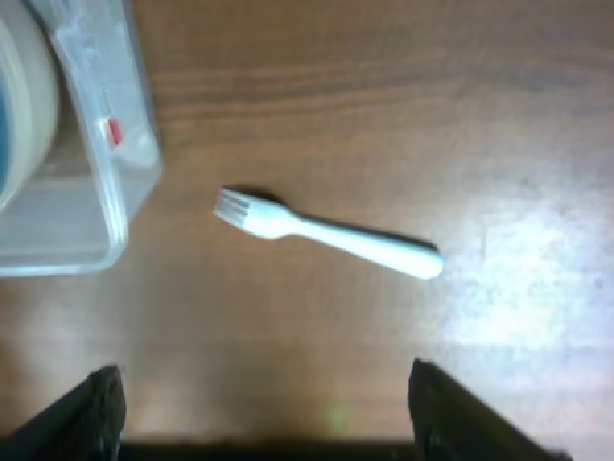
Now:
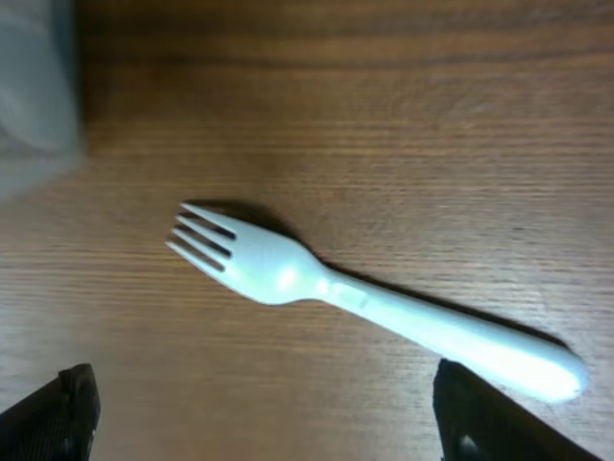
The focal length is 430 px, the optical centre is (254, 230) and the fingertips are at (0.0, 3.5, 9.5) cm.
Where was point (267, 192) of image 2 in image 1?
[265, 178]
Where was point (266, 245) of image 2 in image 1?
[265, 207]
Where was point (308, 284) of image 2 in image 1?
[290, 226]
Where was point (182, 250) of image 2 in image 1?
[220, 214]
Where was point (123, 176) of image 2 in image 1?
[186, 177]
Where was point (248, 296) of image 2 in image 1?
[258, 235]
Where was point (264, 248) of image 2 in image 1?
[265, 209]
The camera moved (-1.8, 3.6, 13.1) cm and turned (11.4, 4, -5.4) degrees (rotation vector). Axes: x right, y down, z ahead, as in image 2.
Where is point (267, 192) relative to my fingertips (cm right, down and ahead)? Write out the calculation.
Same point in image 1: (265, 178)
Lens distortion: small
Without the rotation = (265, 178) rotated by (-11.4, -4, 5.4) degrees = (236, 264)
Parallax in y = 264 − 192 = 72 px
Pixels from centre = 264 − 230 = 34 px
Depth = (focal length × move down − pixels from centre × move ahead) ÷ parallax = (430 × 3.6 − 34 × 13.1) ÷ 72 = (1548 − 445.4) ÷ 72 = 1102.6 ÷ 72 = 15.3 cm
Right of the camera = (x − centre x) × depth ÷ focal length = (267 − 254) × 15.3 ÷ 430 = 0.5 cm
Down from the camera = (y − centre y) × depth ÷ focal length = (192 − 230) × 15.3 ÷ 430 = -1.4 cm
Offset = (right, down, depth) − fingertips = (0.5, -1.4, 15.3) − (0.0, 3.5, 9.5) = (0.5, -4.9, 5.8) cm
Between the fingers? no
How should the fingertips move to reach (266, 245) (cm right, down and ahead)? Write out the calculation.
Same point in image 1: (265, 207)
Lens distortion: small
Without the rotation = (265, 207) rotated by (-11.4, -4, 5.4) degrees = (233, 293)
Parallax in y = 293 − 245 = 48 px
Pixels from centre = 293 − 230 = 63 px
Depth = (focal length × move down − pixels from centre × move ahead) ÷ parallax = (430 × 3.6 − 63 × 13.1) ÷ 48 = (1548 − 825.3) ÷ 48 = 722.7 ÷ 48 = 15.1 cm
Right of the camera = (x − centre x) × depth ÷ focal length = (266 − 254) × 15.1 ÷ 430 = 0.4 cm
Down from the camera = (y − centre y) × depth ÷ focal length = (245 − 230) × 15.1 ÷ 430 = 0.5 cm
Offset = (right, down, depth) − fingertips = (0.4, 0.5, 15.1) − (0.0, 3.5, 9.5) = (0.4, -3.0, 5.6) cm
Between the fingers? no
